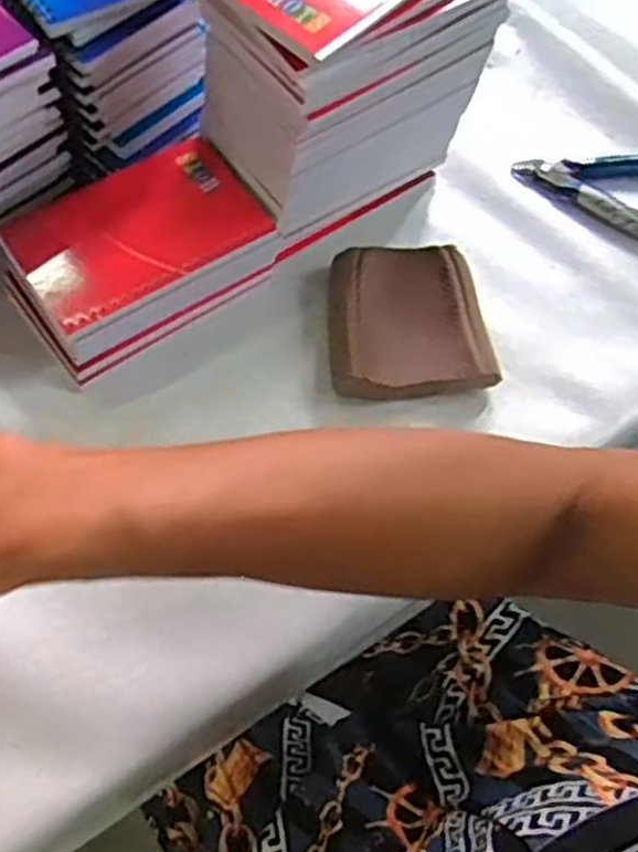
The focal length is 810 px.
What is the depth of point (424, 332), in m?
0.439
